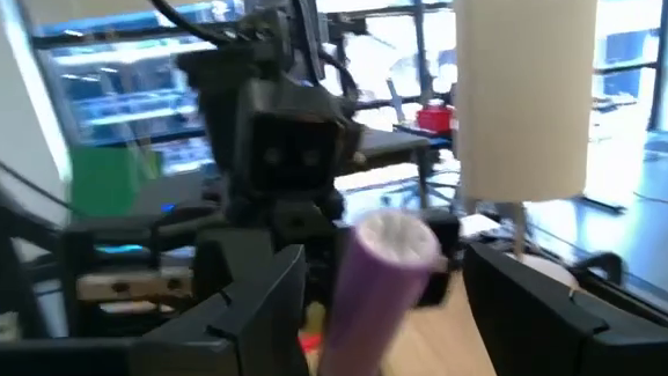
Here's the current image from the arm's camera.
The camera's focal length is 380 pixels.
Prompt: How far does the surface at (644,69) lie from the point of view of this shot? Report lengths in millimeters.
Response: 4108 millimeters or so.

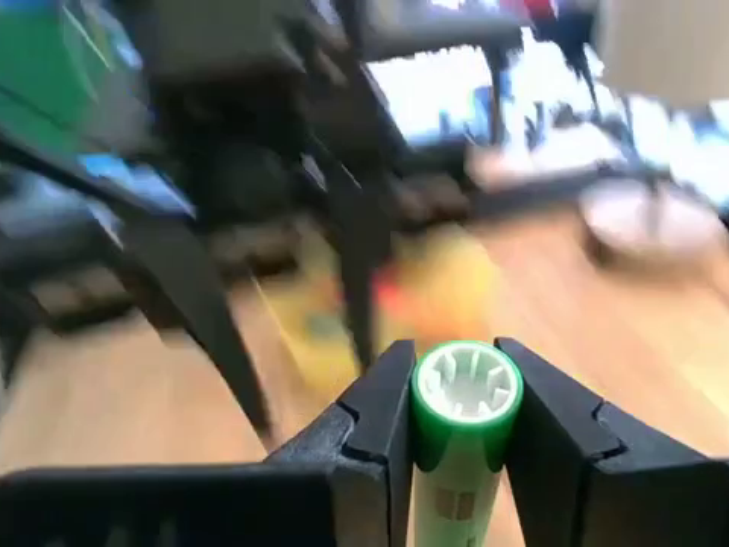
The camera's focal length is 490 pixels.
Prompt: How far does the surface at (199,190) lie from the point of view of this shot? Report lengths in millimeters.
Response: 193 millimeters or so.

